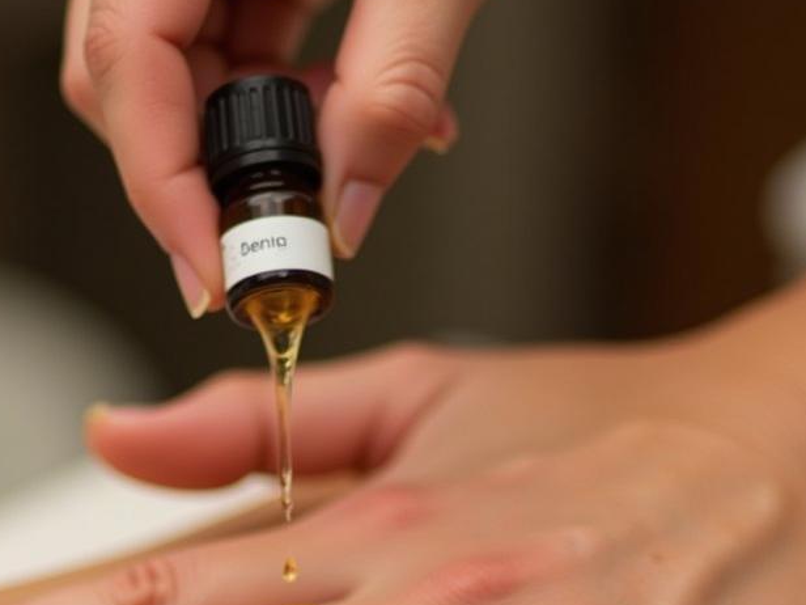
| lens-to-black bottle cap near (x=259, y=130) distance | 0.339m |
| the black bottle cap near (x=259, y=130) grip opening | 0.017m |
